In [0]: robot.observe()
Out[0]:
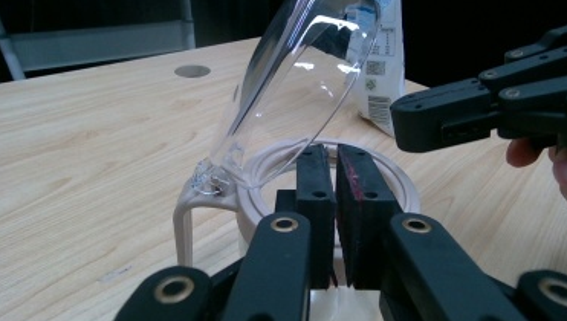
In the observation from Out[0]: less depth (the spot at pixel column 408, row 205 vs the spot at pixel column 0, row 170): the spot at pixel column 408, row 205
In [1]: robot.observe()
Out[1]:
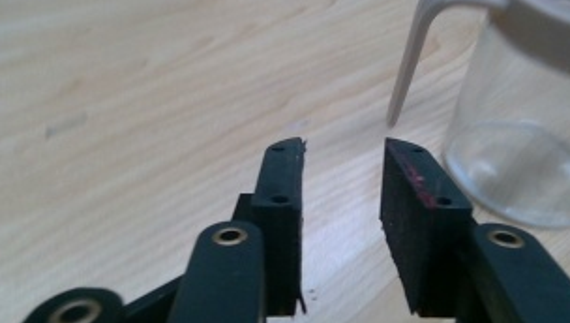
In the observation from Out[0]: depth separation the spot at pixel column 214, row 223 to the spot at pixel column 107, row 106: 0.135 m
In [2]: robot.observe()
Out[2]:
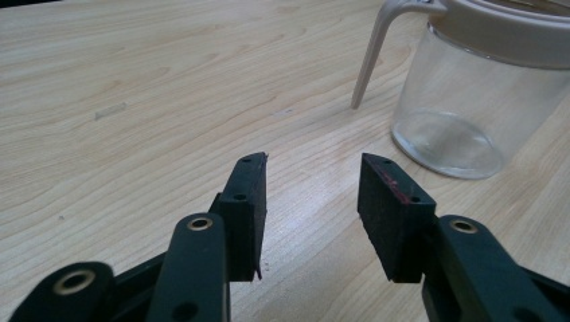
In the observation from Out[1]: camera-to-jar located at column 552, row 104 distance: 0.141 m
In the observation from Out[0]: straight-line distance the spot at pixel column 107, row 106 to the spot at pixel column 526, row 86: 0.391 m
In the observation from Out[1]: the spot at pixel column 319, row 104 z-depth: 0.240 m
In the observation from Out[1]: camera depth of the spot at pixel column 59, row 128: 0.226 m
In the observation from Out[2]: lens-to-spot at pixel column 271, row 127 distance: 0.208 m
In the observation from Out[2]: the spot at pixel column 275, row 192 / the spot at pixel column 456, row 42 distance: 0.120 m
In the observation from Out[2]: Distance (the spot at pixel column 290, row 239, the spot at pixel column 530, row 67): 0.136 m
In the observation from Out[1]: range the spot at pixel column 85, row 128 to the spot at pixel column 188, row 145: 0.060 m
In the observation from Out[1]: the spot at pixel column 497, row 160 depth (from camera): 0.168 m
